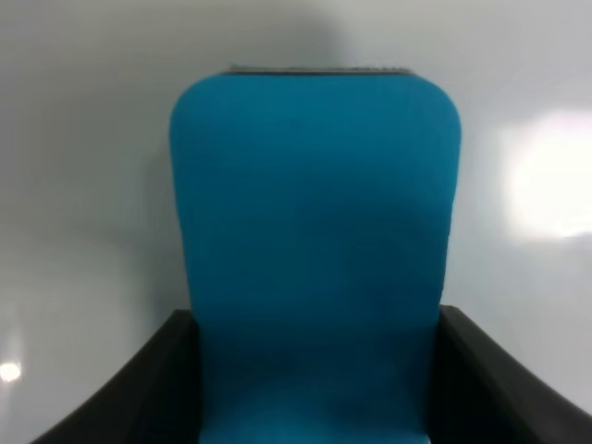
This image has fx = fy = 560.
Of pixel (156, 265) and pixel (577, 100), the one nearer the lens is pixel (577, 100).
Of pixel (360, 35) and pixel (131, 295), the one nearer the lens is pixel (360, 35).
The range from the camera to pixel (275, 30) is 15.9 cm.
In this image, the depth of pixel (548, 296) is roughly 18.0 cm.
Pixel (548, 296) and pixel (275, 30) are 11.8 cm apart.
